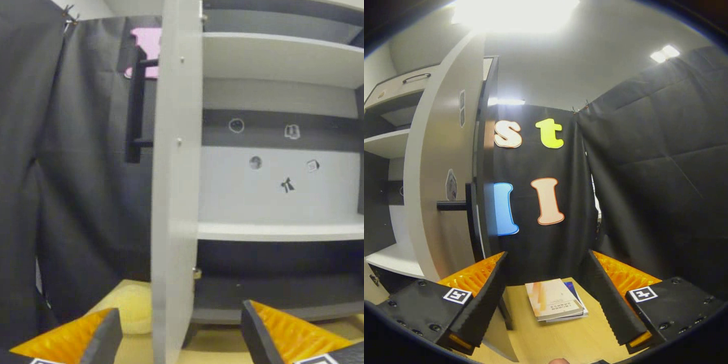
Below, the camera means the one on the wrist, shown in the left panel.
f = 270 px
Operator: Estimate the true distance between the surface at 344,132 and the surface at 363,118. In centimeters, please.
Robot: 8.7
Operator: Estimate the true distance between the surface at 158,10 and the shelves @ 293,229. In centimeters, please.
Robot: 338.6
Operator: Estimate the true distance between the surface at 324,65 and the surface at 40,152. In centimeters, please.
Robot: 111.5
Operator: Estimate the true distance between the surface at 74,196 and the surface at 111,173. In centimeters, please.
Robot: 19.3
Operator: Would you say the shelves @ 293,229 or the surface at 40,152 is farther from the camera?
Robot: surface at 40,152
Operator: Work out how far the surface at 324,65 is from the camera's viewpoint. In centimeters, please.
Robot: 55.9
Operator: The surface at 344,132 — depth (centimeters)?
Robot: 70.3
